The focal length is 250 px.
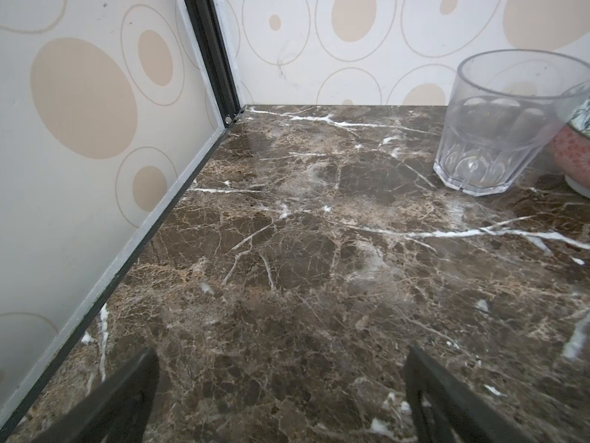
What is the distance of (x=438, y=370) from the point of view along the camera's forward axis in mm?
81

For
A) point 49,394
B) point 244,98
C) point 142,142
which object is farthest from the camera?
point 244,98

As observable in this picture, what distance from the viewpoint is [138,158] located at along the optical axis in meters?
0.304

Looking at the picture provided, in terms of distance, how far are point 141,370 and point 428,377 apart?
0.095 meters

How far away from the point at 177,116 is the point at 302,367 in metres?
0.355

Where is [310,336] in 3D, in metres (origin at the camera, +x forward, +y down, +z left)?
(0.178, 0.076, -0.010)

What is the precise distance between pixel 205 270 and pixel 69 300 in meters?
0.160

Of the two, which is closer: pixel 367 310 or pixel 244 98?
pixel 367 310

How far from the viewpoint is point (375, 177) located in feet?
0.896

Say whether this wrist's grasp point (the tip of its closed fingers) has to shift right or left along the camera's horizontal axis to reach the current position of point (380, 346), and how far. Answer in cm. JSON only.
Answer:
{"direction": "right", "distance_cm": 6.2}

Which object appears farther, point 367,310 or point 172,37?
point 172,37

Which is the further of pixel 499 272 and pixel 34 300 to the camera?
pixel 34 300

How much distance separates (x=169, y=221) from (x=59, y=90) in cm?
14.6

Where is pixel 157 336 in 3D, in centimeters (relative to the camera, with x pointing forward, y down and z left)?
(18.7, 8.4, 10.7)

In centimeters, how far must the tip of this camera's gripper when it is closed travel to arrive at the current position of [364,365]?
9.3

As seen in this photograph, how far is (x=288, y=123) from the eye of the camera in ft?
1.194

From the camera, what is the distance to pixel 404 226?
0.229 meters

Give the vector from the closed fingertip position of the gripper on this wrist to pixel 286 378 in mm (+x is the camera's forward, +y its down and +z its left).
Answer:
(67, 46, 0)

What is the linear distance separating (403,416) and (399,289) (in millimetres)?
75

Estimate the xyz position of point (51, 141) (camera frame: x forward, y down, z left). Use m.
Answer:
(0.214, -0.068, 0.224)

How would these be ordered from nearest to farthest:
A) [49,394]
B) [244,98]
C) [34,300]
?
[49,394] < [34,300] < [244,98]

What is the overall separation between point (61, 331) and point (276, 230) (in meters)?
0.241

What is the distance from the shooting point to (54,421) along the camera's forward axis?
0.157 m

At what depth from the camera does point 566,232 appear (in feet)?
0.690

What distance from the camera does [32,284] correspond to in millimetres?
212

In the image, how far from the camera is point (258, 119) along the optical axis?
381 mm

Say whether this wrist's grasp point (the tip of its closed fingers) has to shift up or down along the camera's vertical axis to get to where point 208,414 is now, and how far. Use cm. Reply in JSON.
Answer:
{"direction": "down", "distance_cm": 6.4}
